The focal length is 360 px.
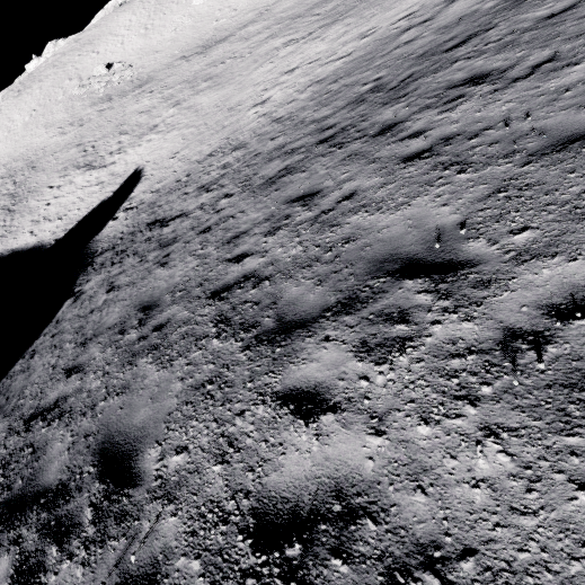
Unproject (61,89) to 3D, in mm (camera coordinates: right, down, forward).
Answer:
(-36484, -32013, 52262)

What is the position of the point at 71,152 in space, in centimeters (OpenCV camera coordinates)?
(-2396, -1515, 3644)

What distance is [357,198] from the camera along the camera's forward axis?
6.20 meters

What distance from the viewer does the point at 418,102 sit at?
8.12 m

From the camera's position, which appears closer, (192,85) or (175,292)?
(175,292)

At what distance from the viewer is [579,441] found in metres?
2.38

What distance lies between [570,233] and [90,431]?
20.2ft

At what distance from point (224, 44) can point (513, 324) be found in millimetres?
47346

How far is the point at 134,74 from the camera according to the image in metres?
48.4

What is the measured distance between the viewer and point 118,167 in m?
29.2

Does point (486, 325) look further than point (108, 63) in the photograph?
No

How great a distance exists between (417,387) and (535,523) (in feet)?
3.56

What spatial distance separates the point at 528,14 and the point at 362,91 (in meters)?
4.35

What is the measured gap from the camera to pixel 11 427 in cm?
666

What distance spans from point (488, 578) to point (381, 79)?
12.3 metres

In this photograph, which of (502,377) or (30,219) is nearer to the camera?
(502,377)

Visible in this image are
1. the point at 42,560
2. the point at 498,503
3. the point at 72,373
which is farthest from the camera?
the point at 72,373

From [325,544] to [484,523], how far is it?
1021mm

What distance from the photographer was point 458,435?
107 inches

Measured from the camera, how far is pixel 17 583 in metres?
3.59

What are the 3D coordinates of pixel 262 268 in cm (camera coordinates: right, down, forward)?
(-55, -43, 625)

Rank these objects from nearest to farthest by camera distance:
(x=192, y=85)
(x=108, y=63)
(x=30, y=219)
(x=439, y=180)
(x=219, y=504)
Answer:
(x=219, y=504)
(x=439, y=180)
(x=30, y=219)
(x=192, y=85)
(x=108, y=63)

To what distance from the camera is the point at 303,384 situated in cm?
369
